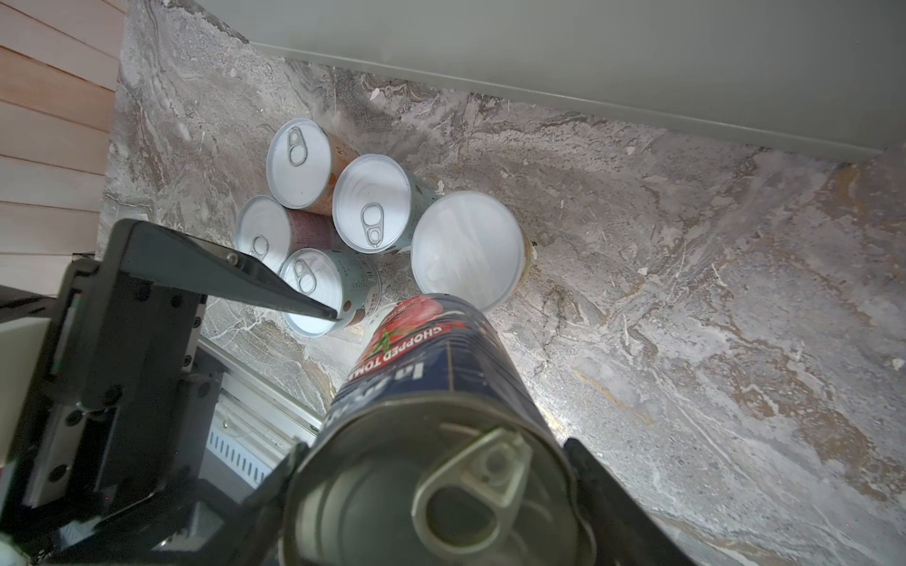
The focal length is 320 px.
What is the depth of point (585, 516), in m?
0.079
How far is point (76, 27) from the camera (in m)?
0.489
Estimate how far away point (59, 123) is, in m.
0.504
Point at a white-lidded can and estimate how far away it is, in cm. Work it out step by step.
Location: (466, 248)
Edges: (415, 230), (530, 267)
Span in pixels = √((530 − 415)² + (267 − 230)²) = 121 px
Actual span ≈ 7.8 cm
Depth = focal length × actual span ÷ span in pixels = 320 × 7.8 ÷ 121 = 20.6 cm
